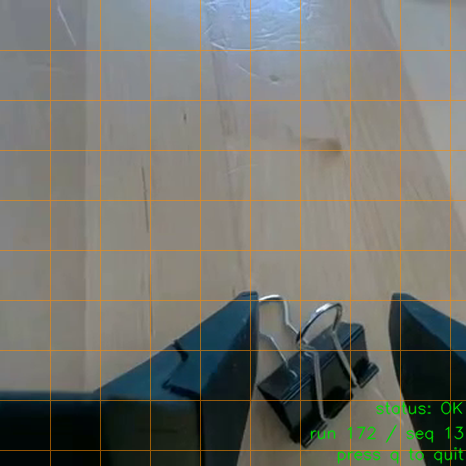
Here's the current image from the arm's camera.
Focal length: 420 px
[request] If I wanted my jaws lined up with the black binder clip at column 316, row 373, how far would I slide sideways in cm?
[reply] Left: 0.1 cm
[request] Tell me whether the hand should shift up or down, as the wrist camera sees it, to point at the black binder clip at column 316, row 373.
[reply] Down
